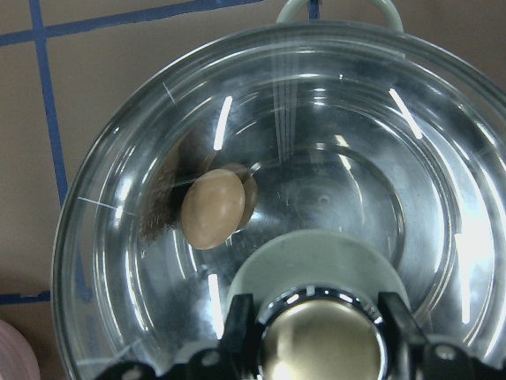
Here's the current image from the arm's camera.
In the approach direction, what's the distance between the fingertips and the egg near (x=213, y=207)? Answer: The egg near (x=213, y=207) is 0.122 meters ahead.
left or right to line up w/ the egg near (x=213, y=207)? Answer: Pretty sure it's left.
